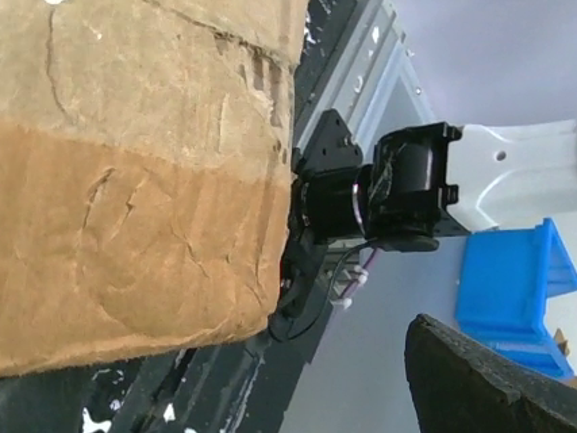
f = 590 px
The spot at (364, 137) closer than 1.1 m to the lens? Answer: yes
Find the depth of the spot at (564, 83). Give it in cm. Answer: 68.3 cm
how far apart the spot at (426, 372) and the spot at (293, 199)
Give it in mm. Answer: 390 mm
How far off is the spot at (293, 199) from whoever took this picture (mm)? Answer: 514 mm
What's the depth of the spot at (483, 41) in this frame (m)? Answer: 0.678 m
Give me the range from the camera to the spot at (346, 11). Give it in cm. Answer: 62.2 cm
